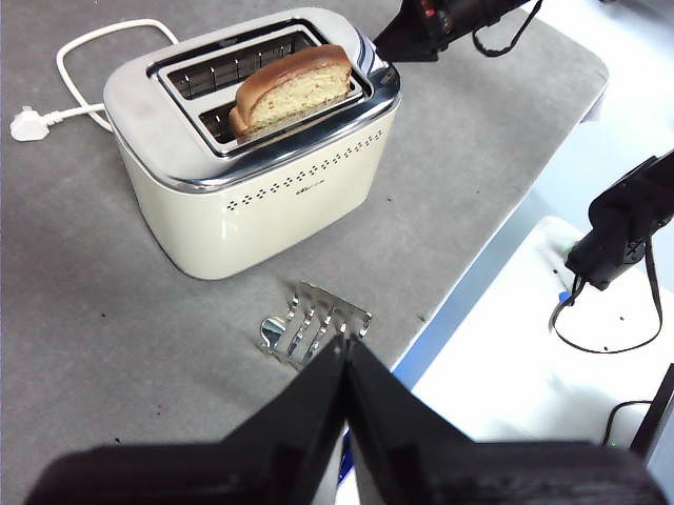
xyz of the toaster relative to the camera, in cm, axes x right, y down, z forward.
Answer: -9.4, -4.0, 37.7
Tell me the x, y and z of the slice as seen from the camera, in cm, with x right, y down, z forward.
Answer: -2.9, -13.7, 37.7
